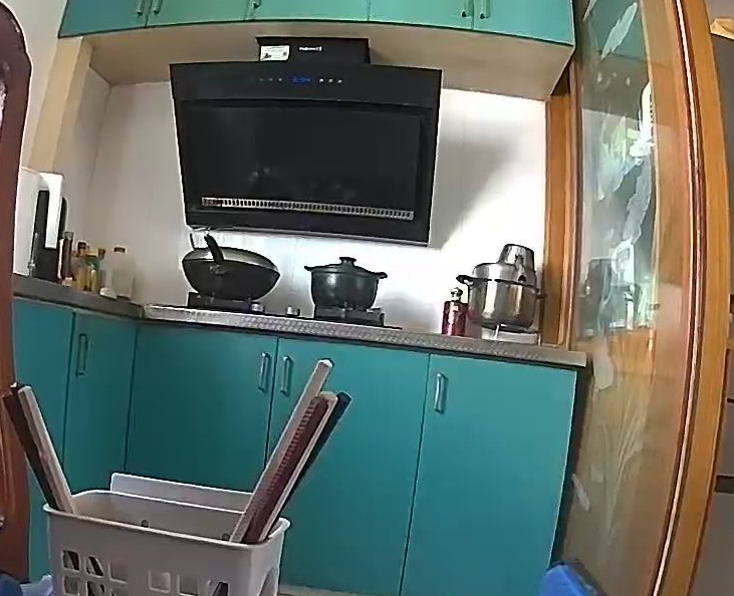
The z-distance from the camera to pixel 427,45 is 205 centimetres.
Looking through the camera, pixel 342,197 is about 219 centimetres away.
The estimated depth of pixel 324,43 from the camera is 206 centimetres.
